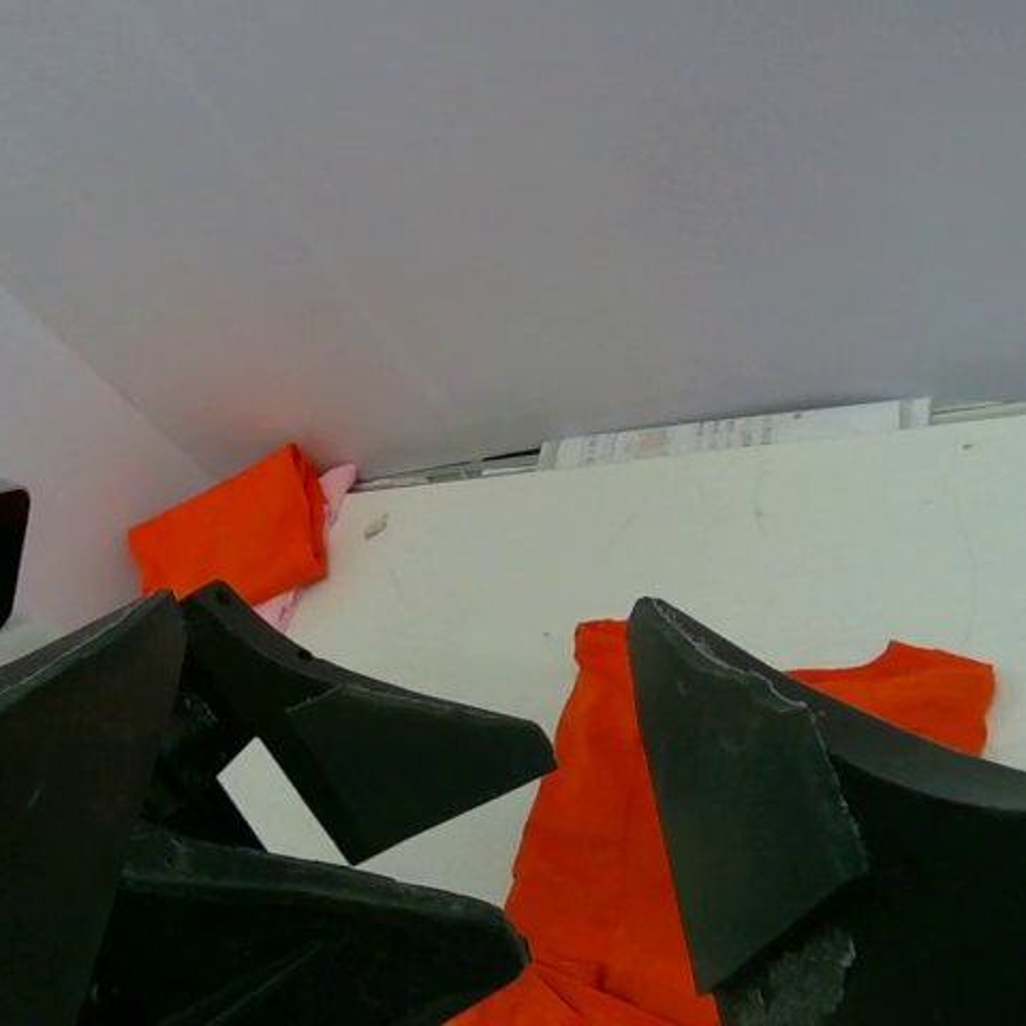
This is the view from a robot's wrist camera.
Prompt: Horizontally in the photo, is the path from the cloth near (593, 898) to the fabric near (251, 533) to the right or to the left?
Response: Left

Prompt: In the robot's view, is the fabric near (251, 533) narrower than 110 mm?
Response: No

Prompt: To reach the cloth near (593, 898), which is stationary, would the fabric near (251, 533) move closer to the camera or farther from the camera?
Response: Closer

Prompt: To head to the fabric near (251, 533), should the cloth near (593, 898) move down or up in the image?
Response: Up

